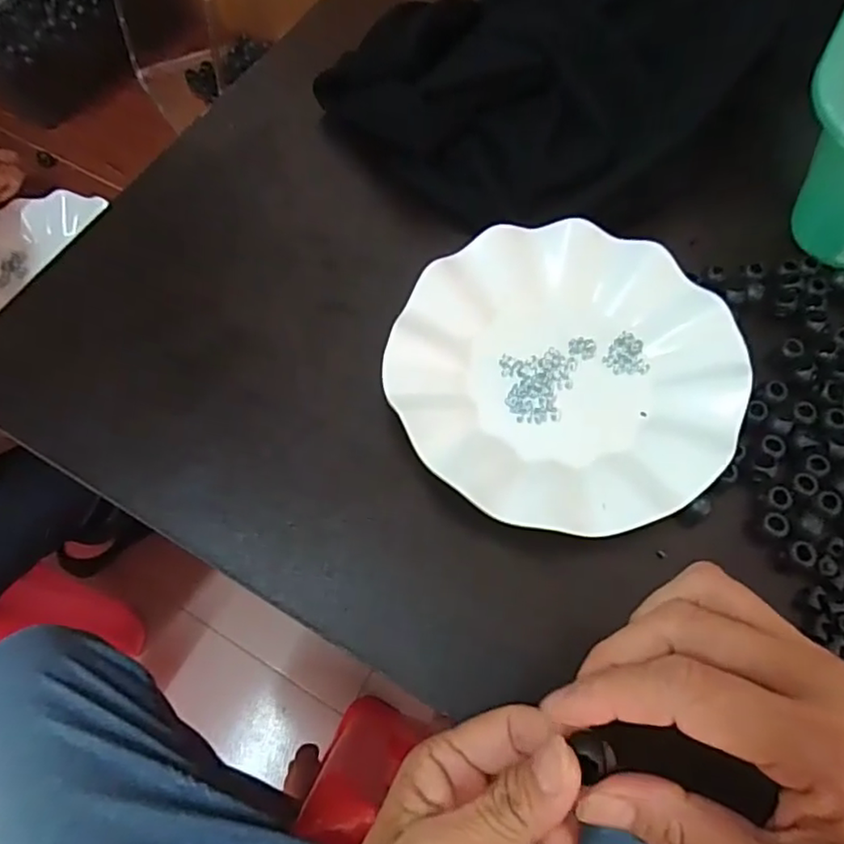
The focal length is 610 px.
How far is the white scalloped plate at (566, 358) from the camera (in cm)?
33.8
